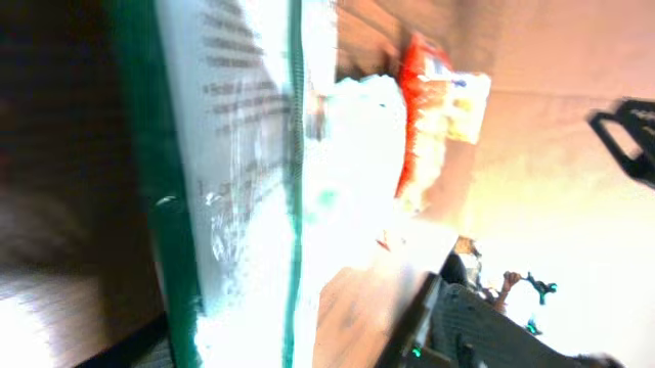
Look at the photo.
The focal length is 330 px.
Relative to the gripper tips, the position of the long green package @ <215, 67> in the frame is higher.
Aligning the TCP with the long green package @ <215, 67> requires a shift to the left.
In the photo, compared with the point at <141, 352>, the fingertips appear higher.
